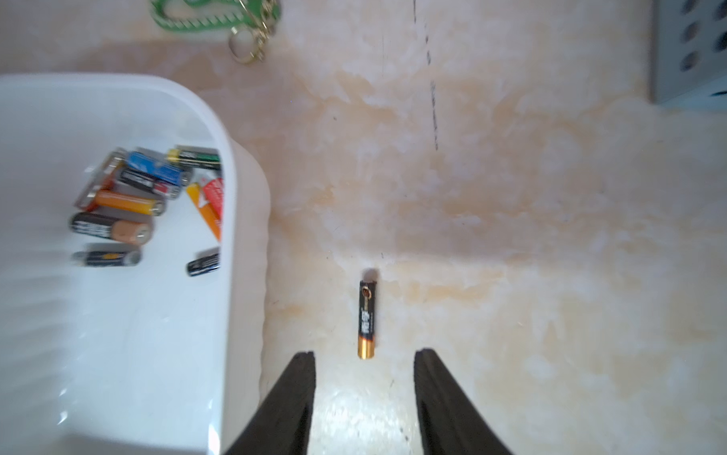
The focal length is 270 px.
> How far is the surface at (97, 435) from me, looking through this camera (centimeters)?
18.1 centimetres.
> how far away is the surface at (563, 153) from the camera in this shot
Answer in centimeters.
16.6 centimetres.
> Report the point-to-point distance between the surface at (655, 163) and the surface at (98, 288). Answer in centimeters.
36.5 centimetres.
